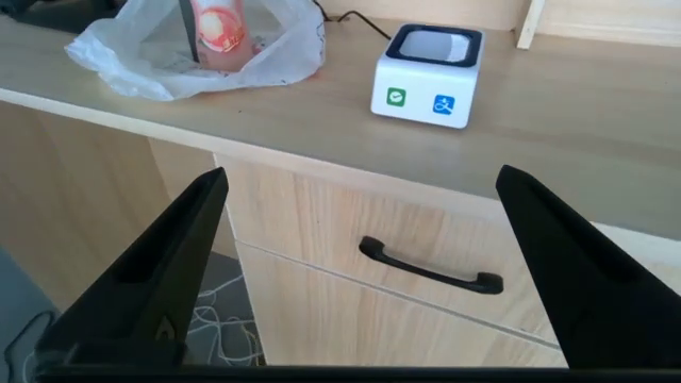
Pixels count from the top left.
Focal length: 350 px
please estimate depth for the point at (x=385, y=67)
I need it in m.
The camera is separated from the point at (x=385, y=67) by 0.331 metres.
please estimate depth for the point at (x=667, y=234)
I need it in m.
The camera is separated from the point at (x=667, y=234) by 0.244 metres.
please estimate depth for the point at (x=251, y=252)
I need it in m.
The camera is separated from the point at (x=251, y=252) by 0.430 metres.
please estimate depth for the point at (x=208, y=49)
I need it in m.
The camera is separated from the point at (x=208, y=49) by 0.404 metres.
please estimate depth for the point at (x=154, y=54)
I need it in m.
The camera is separated from the point at (x=154, y=54) by 0.467 metres.
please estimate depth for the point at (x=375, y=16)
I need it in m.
The camera is separated from the point at (x=375, y=16) by 0.679 metres.
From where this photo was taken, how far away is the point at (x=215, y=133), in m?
The point at (x=215, y=133) is at a depth of 0.329 metres.
